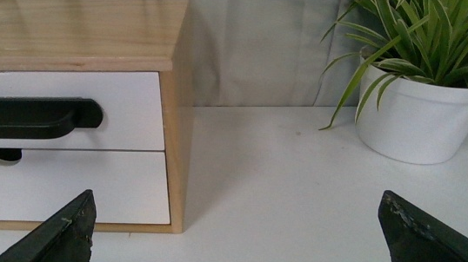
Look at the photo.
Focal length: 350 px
Compared with the fingertips, the drawer near (128,94) sits off to the side by 2.8 inches left.
The approach depth from the fingertips to the drawer near (128,94) is about 7.5 inches.
